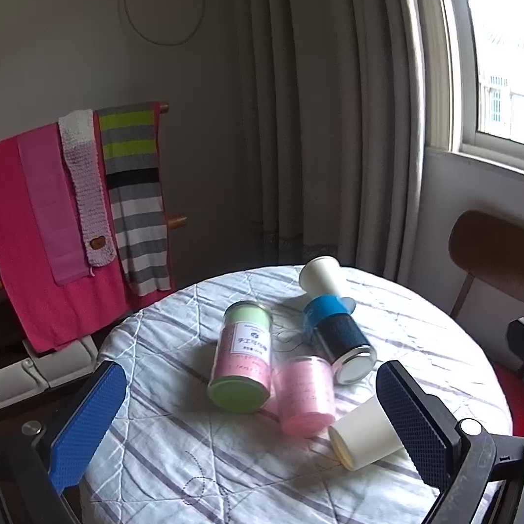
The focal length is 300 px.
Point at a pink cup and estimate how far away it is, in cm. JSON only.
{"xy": [303, 383], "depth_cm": 27.7}
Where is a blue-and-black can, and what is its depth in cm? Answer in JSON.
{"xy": [333, 330], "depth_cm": 34.2}
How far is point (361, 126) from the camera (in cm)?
82.2
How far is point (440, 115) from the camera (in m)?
0.666
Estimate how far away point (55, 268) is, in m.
0.909
